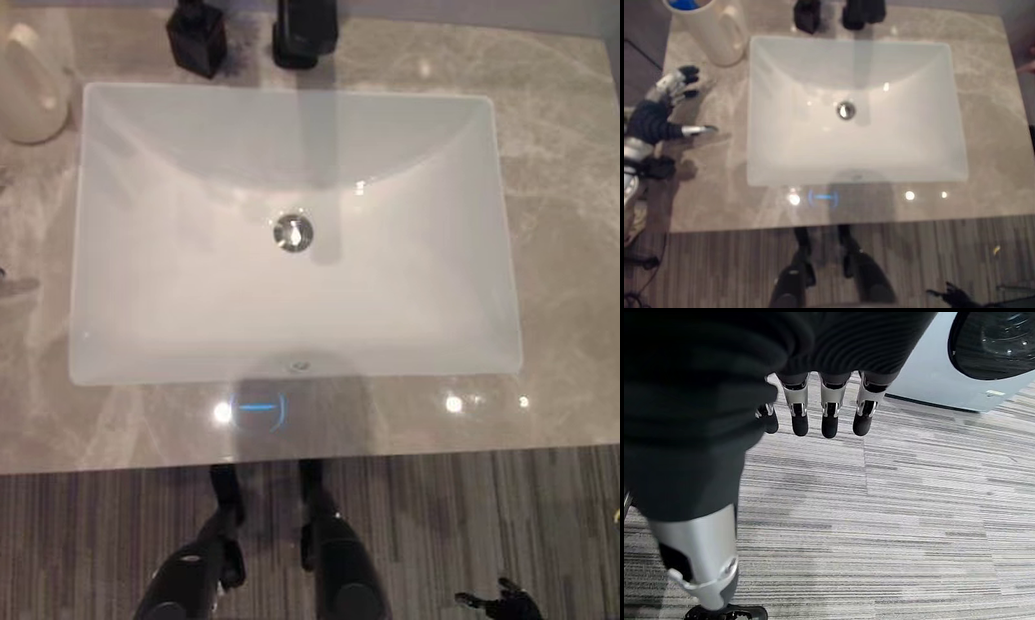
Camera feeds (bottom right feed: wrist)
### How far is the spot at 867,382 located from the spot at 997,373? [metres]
I get 0.926m.

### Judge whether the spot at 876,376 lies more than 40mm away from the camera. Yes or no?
Yes.

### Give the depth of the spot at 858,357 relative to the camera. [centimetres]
Somewhere near 7.8cm.

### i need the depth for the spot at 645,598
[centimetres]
Estimated at 44.4cm.

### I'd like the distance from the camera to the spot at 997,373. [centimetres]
78.3cm from the camera.

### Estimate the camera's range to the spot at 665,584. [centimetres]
It's 46.6cm away.

